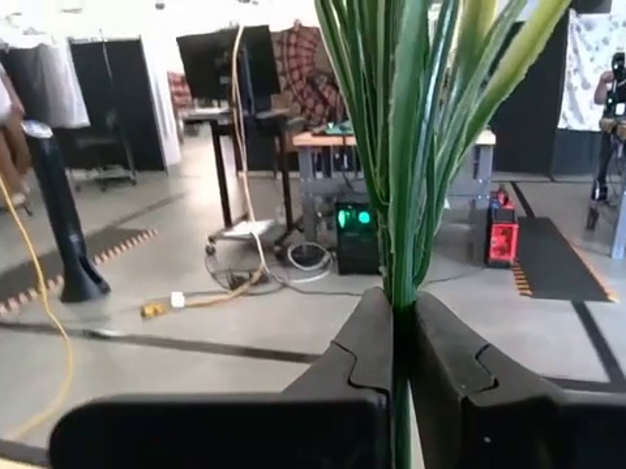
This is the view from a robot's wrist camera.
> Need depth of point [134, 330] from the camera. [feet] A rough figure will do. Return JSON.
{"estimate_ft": 8}
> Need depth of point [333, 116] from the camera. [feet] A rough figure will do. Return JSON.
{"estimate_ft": 10}
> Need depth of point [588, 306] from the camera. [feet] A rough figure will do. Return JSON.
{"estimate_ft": 7}
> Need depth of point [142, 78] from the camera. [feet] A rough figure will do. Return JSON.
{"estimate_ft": 18}
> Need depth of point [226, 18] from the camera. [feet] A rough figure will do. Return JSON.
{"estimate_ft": 17}
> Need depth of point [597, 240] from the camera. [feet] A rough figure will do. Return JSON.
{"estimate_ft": 10}
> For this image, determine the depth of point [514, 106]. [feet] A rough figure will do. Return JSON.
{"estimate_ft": 16}
